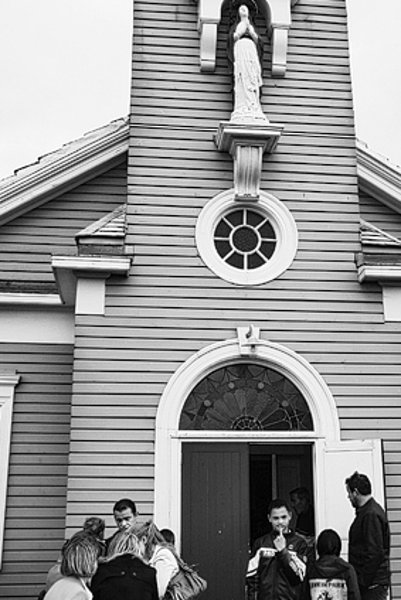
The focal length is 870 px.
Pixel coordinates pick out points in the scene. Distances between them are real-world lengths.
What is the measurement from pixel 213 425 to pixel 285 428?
80 centimetres

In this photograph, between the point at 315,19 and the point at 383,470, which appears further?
the point at 315,19

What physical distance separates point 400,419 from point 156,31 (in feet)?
18.2

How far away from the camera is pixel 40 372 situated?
1099 centimetres

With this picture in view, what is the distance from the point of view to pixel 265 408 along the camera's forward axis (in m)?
9.65

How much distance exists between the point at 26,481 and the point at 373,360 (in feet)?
14.4

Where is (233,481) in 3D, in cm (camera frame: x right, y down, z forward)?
(35, 193, 937)

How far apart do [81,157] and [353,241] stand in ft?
13.2

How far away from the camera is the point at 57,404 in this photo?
10.9 meters

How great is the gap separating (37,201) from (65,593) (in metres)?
6.87

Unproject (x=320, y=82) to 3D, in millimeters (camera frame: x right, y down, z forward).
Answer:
(1525, -2755, 10782)

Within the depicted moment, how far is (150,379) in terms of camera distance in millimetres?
9465

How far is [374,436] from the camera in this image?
959 centimetres

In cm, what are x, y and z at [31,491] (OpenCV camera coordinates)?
(-201, 229, 1066)

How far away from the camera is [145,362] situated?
374 inches

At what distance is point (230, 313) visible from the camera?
9784 millimetres

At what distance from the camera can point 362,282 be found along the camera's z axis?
9.97m

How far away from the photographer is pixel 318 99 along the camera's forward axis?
1071 centimetres

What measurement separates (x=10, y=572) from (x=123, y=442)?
2.48 m
